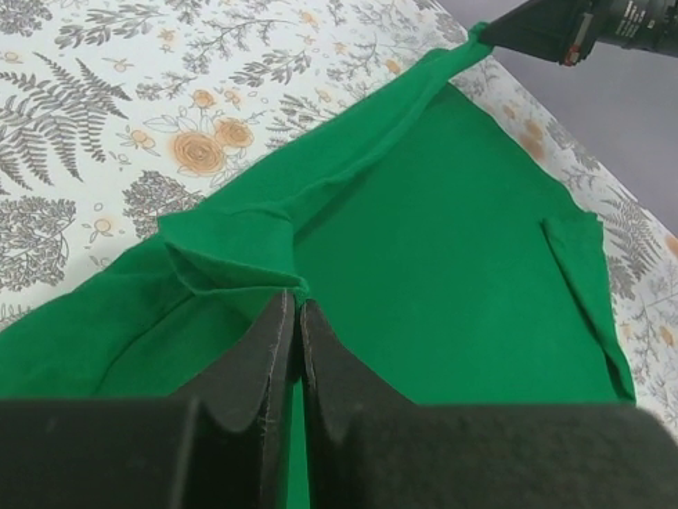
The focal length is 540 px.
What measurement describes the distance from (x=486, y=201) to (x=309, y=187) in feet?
0.703

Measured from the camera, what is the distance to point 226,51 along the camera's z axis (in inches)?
18.19

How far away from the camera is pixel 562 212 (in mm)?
604

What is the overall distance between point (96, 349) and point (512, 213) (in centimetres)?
42.0

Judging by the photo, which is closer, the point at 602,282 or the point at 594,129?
the point at 602,282

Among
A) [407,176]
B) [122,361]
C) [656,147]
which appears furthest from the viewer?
[656,147]

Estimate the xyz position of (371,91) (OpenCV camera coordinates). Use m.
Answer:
(0.032, -0.163, 0.545)

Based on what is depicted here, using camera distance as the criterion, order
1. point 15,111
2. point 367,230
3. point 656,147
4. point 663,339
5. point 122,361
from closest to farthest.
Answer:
point 122,361, point 15,111, point 367,230, point 663,339, point 656,147

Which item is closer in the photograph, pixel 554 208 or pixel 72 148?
pixel 72 148

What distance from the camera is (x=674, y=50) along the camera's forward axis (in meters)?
0.513

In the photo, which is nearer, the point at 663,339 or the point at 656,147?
the point at 663,339

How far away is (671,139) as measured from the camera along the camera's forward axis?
70.9cm

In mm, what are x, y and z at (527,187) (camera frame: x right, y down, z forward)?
(202, -72, 597)

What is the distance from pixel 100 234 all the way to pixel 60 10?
20.0 cm

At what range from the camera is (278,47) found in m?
0.504

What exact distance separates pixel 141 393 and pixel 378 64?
0.435 m

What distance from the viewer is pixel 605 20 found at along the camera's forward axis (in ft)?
1.649

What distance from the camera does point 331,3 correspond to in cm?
59.5

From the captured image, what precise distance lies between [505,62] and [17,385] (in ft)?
2.384

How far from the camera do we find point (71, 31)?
0.385m

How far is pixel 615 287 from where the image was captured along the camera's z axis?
584 mm

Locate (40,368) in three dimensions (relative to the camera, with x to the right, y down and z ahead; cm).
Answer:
(-14.4, 5.5, 25.3)

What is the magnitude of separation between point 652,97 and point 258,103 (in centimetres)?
52.9
